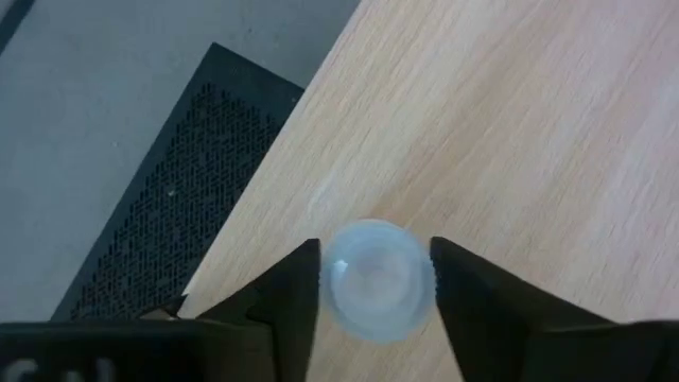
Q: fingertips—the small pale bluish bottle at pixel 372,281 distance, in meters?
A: Approximately 0.023 meters
